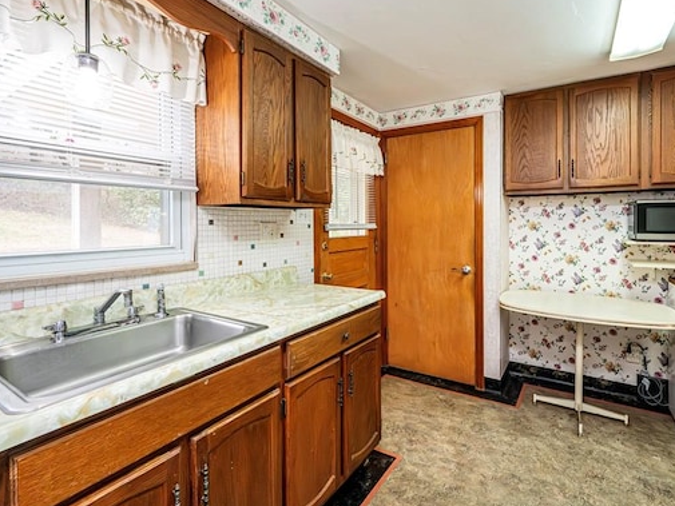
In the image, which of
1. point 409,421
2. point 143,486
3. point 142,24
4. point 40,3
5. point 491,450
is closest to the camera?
point 143,486

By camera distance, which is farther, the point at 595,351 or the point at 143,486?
the point at 595,351

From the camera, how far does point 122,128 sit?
4.93 feet

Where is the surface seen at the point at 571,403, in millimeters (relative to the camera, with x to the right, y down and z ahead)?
(1617, 1037, 2340)

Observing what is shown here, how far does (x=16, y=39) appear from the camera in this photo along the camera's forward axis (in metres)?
1.18

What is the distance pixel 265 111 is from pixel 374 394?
5.05 feet

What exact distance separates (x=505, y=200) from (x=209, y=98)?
7.48 feet

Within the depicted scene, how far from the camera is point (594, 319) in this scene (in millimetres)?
1971

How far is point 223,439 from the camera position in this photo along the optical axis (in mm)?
1159

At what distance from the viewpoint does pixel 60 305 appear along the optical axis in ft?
4.38

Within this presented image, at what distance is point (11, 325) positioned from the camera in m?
1.23

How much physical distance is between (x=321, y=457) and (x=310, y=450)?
96 millimetres

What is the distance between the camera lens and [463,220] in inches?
109

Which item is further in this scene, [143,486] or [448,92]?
[448,92]

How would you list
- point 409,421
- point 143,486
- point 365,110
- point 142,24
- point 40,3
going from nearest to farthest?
point 143,486 < point 40,3 < point 142,24 < point 409,421 < point 365,110

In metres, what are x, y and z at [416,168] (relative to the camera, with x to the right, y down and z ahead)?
(0.68, -0.72, 2.96)

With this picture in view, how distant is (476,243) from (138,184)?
88.3 inches

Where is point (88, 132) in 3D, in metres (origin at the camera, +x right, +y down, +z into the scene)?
(-0.91, -0.45, 1.41)

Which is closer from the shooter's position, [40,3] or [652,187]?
[40,3]

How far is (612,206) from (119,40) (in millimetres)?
3072

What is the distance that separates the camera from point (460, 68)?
216 cm

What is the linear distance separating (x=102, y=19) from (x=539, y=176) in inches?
102

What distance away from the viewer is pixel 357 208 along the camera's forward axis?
296 cm
